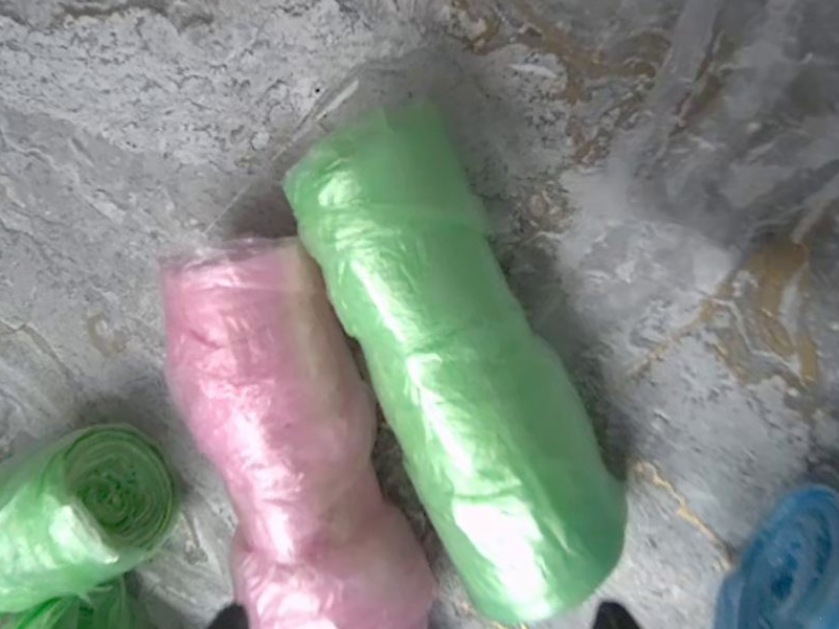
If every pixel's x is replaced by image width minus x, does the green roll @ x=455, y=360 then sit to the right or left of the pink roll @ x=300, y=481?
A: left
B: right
A
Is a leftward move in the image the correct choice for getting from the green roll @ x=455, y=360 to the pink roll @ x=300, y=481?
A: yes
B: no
A
